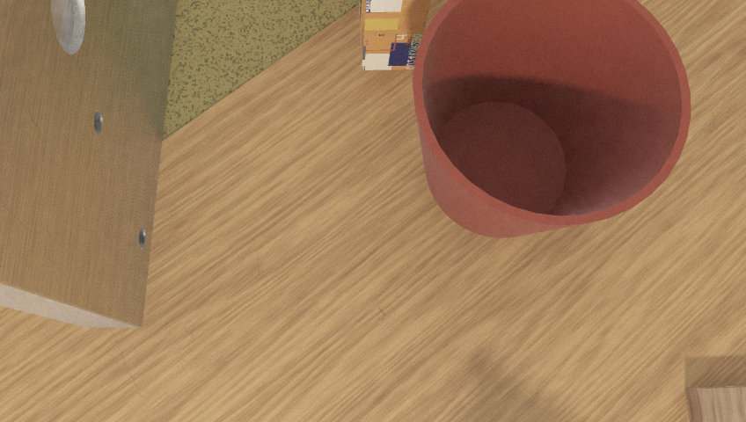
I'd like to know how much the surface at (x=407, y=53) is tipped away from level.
Roughly 90 degrees.
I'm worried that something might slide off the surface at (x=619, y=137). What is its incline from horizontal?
Roughly 80 degrees.
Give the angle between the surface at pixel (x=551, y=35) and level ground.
Roughly 80 degrees.
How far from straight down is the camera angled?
Roughly 15 degrees.
